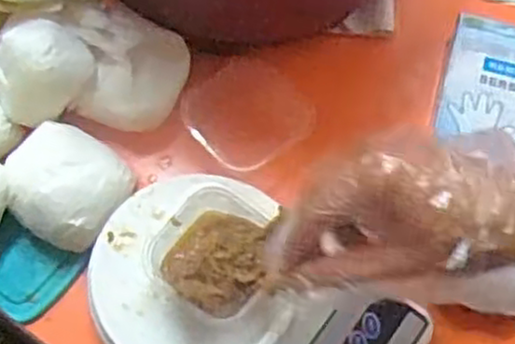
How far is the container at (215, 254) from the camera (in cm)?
48.6
